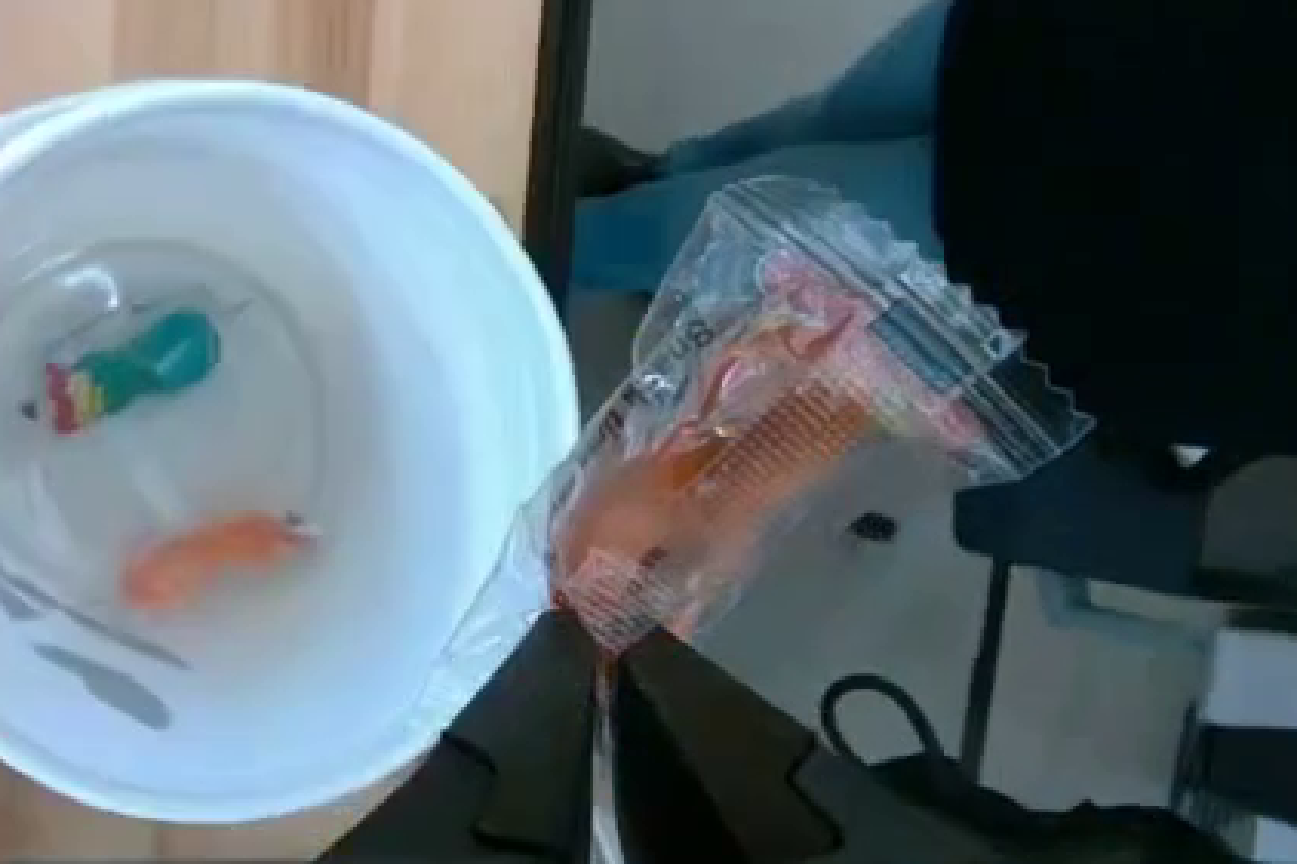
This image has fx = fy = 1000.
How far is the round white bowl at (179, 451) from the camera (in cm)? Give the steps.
Real size ≈ 13.9 cm
Endpoints: (8, 763), (366, 114)
Apparent size = √((366 − 8)² + (763 − 114)²) = 741 px
Distance from the camera = focal length × real size / apparent size = 1000 × 13.9 / 741 = 18.8 cm
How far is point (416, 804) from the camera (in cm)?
6.6
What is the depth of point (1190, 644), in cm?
104.0
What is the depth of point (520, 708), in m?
0.080
